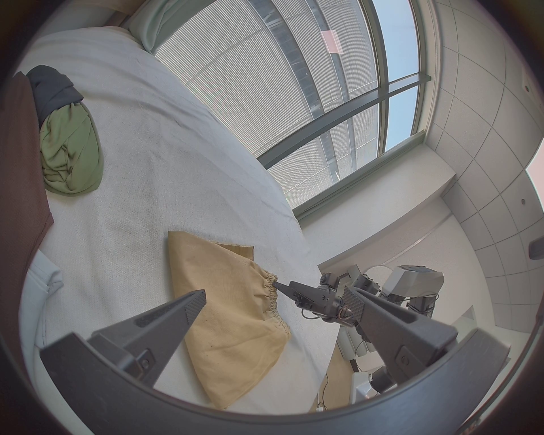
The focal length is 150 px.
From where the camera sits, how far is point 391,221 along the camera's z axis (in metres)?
1.646

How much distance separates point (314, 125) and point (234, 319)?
1.581 metres

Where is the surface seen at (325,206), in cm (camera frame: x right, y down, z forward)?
(80.3, -16.8, 210.3)

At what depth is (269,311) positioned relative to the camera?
27.7 centimetres

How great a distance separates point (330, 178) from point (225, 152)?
1.745 metres

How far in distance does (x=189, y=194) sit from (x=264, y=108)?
45.98 inches

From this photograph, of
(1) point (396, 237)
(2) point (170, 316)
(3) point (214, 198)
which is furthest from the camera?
(1) point (396, 237)

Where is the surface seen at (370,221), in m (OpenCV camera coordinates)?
(1.346, 0.047, 1.777)

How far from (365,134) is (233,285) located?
2172 mm

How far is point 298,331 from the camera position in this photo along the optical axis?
35.9 centimetres

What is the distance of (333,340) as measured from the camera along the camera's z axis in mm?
542

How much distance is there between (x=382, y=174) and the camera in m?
1.818

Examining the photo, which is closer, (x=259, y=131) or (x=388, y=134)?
(x=259, y=131)

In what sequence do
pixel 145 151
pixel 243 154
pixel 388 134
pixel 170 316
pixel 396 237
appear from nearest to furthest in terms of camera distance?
pixel 170 316 < pixel 145 151 < pixel 243 154 < pixel 388 134 < pixel 396 237

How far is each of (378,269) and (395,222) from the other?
91.3cm

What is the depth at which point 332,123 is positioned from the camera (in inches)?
47.48

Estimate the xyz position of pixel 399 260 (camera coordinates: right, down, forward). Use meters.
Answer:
(2.144, 0.711, 1.930)

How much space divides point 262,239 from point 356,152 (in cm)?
198.0

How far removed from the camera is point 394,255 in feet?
6.459

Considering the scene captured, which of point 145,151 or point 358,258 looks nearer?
point 145,151

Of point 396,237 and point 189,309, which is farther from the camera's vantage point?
point 396,237

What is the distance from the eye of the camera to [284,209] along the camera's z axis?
1.117 metres

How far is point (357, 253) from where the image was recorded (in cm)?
221.8
